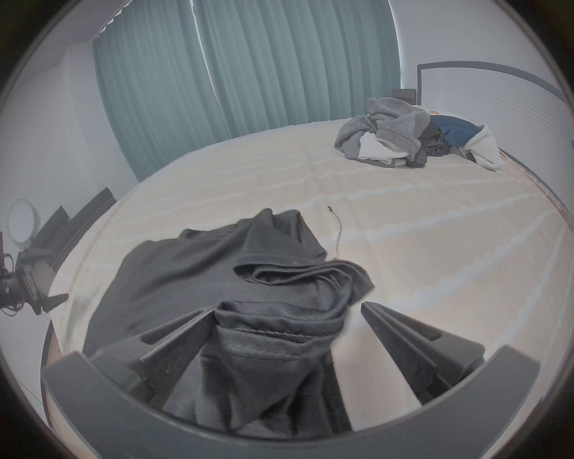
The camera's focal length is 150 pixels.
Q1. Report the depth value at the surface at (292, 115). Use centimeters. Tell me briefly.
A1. Around 122.0 centimeters.

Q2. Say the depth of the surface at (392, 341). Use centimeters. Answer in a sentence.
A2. It's roughly 5.2 centimeters from the lens.

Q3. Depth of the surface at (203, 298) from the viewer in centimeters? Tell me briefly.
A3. 11.3 centimeters or so.

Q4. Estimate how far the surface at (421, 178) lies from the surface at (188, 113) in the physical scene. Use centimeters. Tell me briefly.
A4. Close to 188.3 centimeters.

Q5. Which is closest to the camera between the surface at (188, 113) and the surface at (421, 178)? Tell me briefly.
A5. Looks like the surface at (421, 178).

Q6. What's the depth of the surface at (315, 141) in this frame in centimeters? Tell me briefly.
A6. Roughly 46.9 centimeters from the viewpoint.

